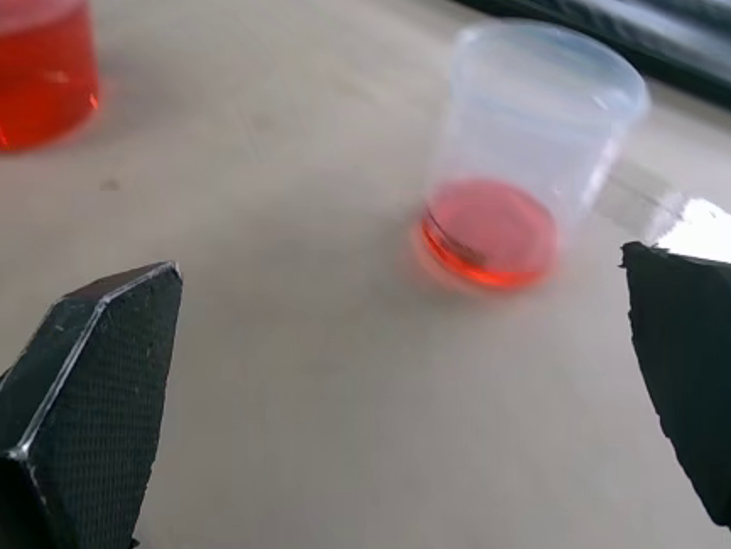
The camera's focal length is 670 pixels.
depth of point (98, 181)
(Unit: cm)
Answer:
28.0
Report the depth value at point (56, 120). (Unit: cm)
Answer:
29.2
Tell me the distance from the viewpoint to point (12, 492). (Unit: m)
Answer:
0.060
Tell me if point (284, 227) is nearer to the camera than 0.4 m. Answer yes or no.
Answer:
Yes.
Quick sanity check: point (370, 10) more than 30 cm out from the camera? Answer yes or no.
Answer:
Yes.
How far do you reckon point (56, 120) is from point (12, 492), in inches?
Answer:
10.7
